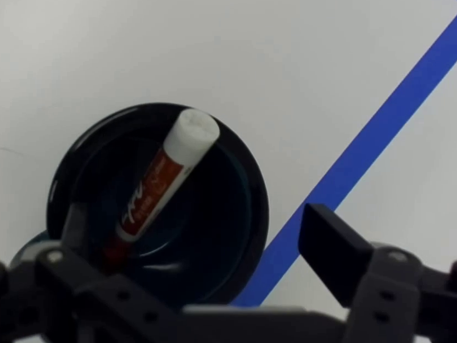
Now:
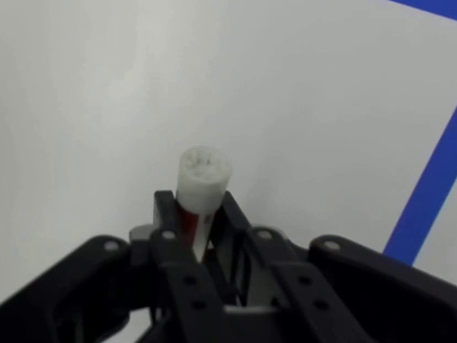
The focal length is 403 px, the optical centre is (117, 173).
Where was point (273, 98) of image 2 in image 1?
out of view
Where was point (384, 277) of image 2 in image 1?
on the gripper
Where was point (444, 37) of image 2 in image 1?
out of view
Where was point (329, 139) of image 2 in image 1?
[301, 59]
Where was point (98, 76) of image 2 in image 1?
out of view
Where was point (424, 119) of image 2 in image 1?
[391, 71]
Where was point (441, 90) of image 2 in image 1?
[413, 47]
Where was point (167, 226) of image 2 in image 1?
on the gripper
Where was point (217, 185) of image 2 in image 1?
moved
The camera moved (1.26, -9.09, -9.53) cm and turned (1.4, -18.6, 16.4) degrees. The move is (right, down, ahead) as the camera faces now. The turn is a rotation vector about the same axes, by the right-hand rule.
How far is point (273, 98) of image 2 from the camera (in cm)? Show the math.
Match in image 1: out of view, so can't triangulate
Depth by eye ≈ 33.3 cm
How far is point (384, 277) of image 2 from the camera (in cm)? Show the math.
Match in image 1: it moves with the camera, so can't triangulate
Depth by eye ≈ 10.5 cm
